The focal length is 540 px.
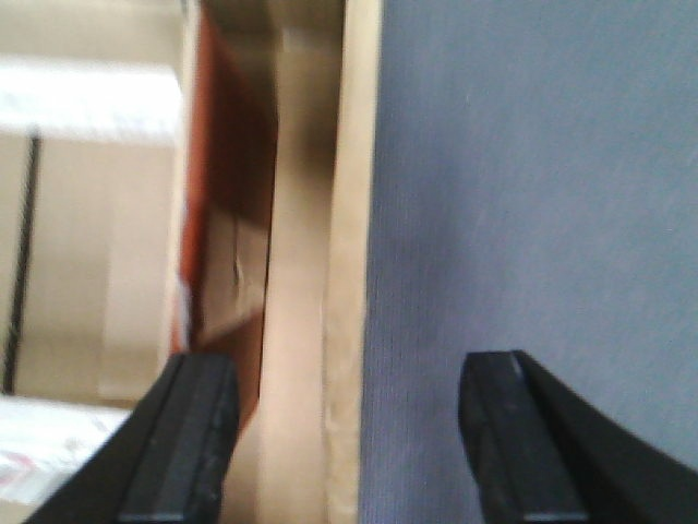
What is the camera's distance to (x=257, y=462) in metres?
0.275

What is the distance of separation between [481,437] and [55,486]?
17.4 cm

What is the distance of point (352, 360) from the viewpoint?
9.7cm

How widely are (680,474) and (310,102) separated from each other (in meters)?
0.266

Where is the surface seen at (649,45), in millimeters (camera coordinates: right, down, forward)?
(169, -112, 306)

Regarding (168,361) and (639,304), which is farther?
(639,304)

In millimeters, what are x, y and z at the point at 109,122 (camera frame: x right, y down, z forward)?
(-118, -60, 269)

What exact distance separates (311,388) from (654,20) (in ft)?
0.919

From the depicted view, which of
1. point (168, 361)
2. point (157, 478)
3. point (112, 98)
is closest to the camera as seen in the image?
point (157, 478)

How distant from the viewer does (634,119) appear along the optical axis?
303 mm

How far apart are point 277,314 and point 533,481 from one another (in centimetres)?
22.0

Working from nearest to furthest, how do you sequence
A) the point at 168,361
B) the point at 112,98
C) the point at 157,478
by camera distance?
the point at 157,478 < the point at 168,361 < the point at 112,98

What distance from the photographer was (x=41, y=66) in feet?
0.748

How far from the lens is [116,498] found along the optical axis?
0.232 feet

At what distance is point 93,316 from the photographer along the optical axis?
281 mm

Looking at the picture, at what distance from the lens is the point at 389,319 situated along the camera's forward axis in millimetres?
291

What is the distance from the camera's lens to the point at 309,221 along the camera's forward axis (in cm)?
29.4

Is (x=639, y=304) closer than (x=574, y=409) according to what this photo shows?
No

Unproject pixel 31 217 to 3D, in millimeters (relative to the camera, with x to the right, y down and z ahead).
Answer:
(-168, -14, 288)

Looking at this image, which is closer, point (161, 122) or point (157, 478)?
point (157, 478)

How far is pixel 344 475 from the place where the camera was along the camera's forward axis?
0.099 m

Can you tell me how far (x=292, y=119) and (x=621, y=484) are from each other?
26.3 centimetres

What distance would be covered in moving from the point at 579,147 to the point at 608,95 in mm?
35
